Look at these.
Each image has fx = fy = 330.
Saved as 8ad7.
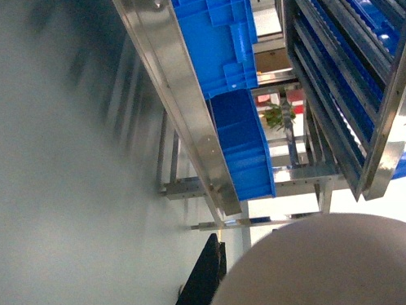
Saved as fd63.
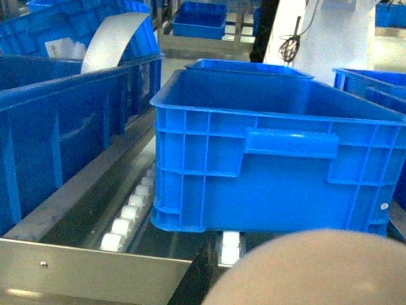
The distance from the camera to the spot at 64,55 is 82 centimeters.
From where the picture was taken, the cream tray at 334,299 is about 7 centimeters away.
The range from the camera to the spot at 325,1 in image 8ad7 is 115 centimeters.
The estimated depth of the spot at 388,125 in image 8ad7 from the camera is 88 centimeters.
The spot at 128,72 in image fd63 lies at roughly 77 centimeters from the camera.
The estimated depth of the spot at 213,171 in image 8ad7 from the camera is 105 centimeters.
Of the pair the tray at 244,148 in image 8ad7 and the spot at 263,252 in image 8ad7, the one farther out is the tray at 244,148 in image 8ad7.
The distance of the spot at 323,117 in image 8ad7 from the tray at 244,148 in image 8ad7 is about 59 centimeters.
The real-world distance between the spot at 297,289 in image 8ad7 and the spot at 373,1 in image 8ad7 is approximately 97 centimeters.
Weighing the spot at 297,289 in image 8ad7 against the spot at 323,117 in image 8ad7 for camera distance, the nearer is the spot at 297,289 in image 8ad7.
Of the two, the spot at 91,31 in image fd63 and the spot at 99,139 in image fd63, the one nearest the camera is the spot at 99,139 in image fd63.
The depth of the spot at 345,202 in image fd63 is 40 centimeters.
